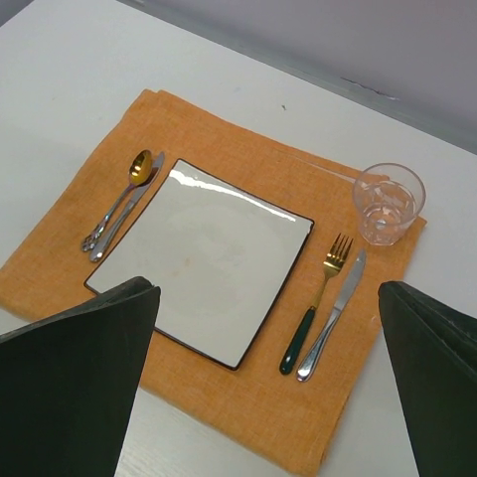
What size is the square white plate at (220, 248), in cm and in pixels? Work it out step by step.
Real size ≈ 21.4 cm
Edge pixels: (160, 330), (236, 188)
Size in pixels = sqrt((236 - 160)^2 + (330 - 188)^2) = 161 px
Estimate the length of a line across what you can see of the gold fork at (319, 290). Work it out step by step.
Real size ≈ 19.6 cm
Edge pixels: (280, 372), (346, 236)
Size in pixels = sqrt((346 - 280)^2 + (372 - 236)^2) = 151 px
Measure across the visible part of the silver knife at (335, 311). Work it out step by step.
Real size ≈ 18.4 cm
Edge pixels: (300, 381), (365, 253)
Size in pixels = sqrt((365 - 300)^2 + (381 - 253)^2) = 144 px
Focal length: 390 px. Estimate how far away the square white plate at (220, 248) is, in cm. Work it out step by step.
Depth = focal length * real size / size in pixels = 390 * 21.4 / 161 = 51.8 cm
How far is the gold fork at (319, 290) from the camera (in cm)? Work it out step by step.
Depth = focal length * real size / size in pixels = 390 * 19.6 / 151 = 50.6 cm
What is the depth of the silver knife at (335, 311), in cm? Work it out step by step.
Depth = focal length * real size / size in pixels = 390 * 18.4 / 144 = 49.8 cm
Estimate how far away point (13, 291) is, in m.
0.473
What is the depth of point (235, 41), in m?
0.692
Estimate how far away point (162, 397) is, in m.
0.433
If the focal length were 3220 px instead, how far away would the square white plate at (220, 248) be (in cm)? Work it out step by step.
Depth = focal length * real size / size in pixels = 3220 * 21.4 / 161 = 428.0 cm
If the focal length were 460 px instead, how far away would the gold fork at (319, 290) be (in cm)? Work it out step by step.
Depth = focal length * real size / size in pixels = 460 * 19.6 / 151 = 59.7 cm
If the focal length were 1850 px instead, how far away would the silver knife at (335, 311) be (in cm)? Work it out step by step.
Depth = focal length * real size / size in pixels = 1850 * 18.4 / 144 = 236.4 cm
